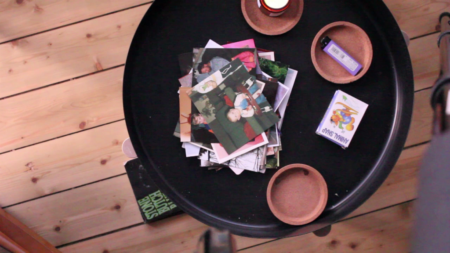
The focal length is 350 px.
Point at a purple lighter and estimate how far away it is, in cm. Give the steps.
Pixel: (340, 56)
Endpoints: (321, 39), (358, 71)
Apparent size = sqrt((358 - 321)**2 + (71 - 39)**2) = 49 px
Real size ~ 8.3 cm
Distance from the camera = focal length * real size / apparent size = 350 * 8.3 / 49 = 59.3 cm
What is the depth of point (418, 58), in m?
0.890
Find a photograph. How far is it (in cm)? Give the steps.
Pixel: (232, 106)
Endpoints: (212, 75), (253, 138)
Apparent size = sqrt((253 - 212)**2 + (138 - 75)**2) = 75 px
Real size ~ 12.9 cm
Distance from the camera = focal length * real size / apparent size = 350 * 12.9 / 75 = 60.2 cm
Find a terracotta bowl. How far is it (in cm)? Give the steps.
Pixel: (347, 43)
Endpoints: (321, 75), (361, 29)
Apparent size = sqrt((361 - 321)**2 + (75 - 29)**2) = 61 px
Real size ~ 10.7 cm
Distance from the camera = focal length * real size / apparent size = 350 * 10.7 / 61 = 61.4 cm
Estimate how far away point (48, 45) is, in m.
0.904
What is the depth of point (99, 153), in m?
0.891
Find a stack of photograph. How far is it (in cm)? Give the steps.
Pixel: (233, 105)
Endpoints: (230, 43), (236, 173)
Apparent size = sqrt((236 - 230)**2 + (173 - 43)**2) = 130 px
Real size ~ 22.4 cm
Distance from the camera = focal length * real size / apparent size = 350 * 22.4 / 130 = 60.3 cm
